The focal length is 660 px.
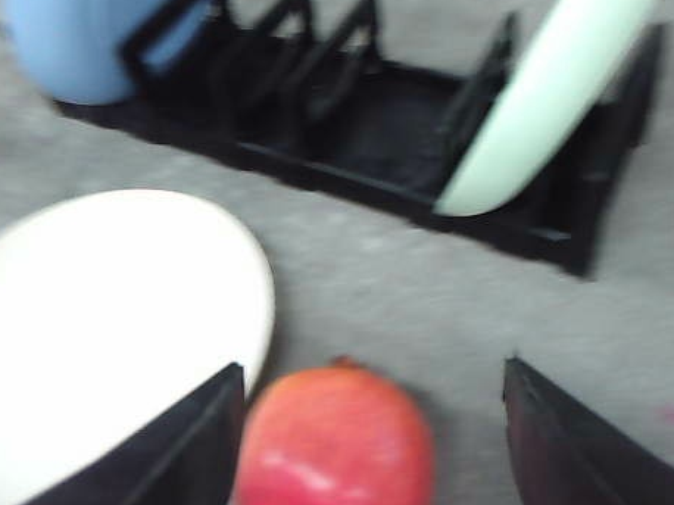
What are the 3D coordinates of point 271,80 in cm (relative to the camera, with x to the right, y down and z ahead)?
(-4.5, -11.8, 45.3)

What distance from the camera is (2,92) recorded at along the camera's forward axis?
541 millimetres

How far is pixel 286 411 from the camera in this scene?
0.255m

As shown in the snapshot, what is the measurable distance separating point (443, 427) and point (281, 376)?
0.087 metres

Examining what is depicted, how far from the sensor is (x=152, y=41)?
0.424m

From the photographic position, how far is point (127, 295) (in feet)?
1.305

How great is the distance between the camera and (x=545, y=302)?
0.340 metres

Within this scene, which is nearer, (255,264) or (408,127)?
(255,264)

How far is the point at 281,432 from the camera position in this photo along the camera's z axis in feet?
0.819

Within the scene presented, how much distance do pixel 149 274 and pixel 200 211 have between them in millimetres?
49

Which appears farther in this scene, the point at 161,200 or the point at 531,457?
the point at 161,200

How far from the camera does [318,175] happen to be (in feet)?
1.326

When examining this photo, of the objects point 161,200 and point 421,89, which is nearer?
point 161,200

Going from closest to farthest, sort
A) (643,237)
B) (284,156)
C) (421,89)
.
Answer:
(643,237) < (284,156) < (421,89)

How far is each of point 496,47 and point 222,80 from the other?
15.8cm

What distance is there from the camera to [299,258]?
1.276 feet

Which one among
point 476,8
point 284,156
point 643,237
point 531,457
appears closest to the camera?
point 531,457

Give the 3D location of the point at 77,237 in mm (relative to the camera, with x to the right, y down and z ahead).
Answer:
(-158, -9, 415)

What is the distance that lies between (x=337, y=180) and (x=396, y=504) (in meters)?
0.207

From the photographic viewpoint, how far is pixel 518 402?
11.0 cm

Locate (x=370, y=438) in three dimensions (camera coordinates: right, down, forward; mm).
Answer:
(12, 67, 245)

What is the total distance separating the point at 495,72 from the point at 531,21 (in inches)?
5.23

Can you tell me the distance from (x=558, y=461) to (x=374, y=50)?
1.256 ft
